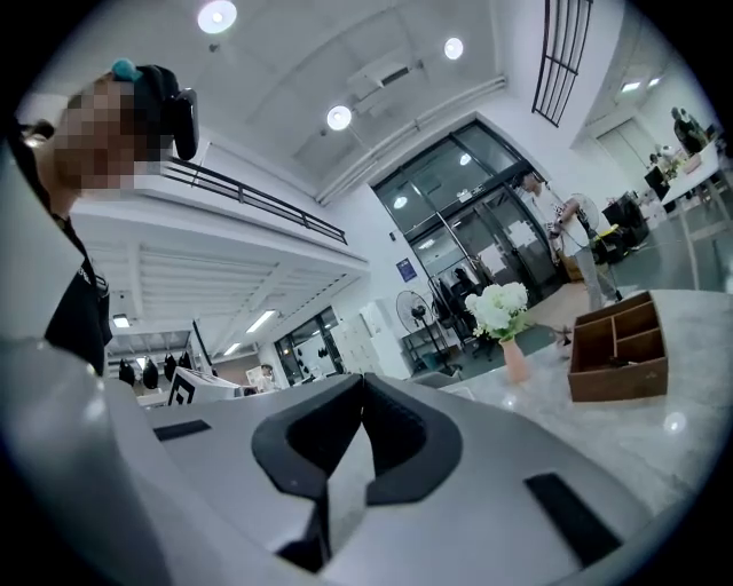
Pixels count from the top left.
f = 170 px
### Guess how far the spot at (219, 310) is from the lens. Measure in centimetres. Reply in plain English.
273 centimeters, roughly.

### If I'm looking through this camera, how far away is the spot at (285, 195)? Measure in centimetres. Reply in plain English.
Approximately 320 centimeters.

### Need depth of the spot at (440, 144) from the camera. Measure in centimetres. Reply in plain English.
Looks like 345 centimeters.

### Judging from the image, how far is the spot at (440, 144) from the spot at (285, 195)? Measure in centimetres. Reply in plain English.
Roughly 400 centimeters in a straight line.

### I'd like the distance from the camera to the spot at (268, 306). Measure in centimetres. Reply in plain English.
Close to 352 centimeters.

